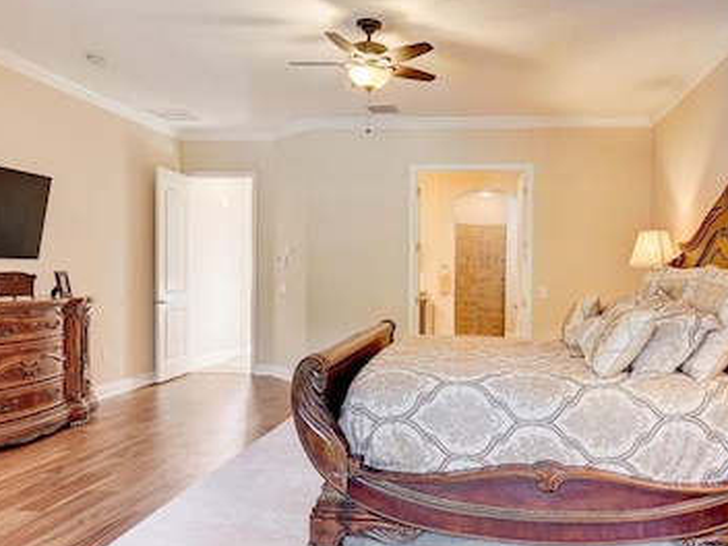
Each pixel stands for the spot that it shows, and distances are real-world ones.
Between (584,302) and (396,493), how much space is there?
203 centimetres

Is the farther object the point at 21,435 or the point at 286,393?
the point at 286,393

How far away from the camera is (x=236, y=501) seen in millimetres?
3041

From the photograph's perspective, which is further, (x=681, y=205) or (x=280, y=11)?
(x=681, y=205)

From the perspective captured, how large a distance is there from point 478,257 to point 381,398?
6.42 m

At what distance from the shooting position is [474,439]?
231cm

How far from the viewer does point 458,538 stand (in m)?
2.47

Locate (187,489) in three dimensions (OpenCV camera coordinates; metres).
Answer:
(-0.95, 1.22, 3.27)

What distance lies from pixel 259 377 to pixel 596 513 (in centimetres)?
480

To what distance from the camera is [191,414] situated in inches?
196

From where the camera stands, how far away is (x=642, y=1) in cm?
294

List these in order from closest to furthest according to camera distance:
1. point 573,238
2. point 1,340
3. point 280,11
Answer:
point 280,11
point 1,340
point 573,238

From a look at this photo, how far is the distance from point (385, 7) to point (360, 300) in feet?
10.4

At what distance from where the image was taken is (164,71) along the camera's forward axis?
4714mm

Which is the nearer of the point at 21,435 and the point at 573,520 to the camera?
the point at 573,520

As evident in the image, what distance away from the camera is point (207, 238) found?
7982 millimetres

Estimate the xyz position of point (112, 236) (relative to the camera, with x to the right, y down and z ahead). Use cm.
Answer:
(-235, -34, 580)

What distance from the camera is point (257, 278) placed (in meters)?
6.61

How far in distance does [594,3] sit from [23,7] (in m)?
3.40

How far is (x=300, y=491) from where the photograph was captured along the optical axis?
3136 millimetres

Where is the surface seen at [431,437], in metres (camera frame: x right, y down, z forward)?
(0.31, 0.72, 2.35)

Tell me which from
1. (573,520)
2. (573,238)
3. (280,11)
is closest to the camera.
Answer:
(573,520)

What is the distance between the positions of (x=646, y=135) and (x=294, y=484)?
4530 mm
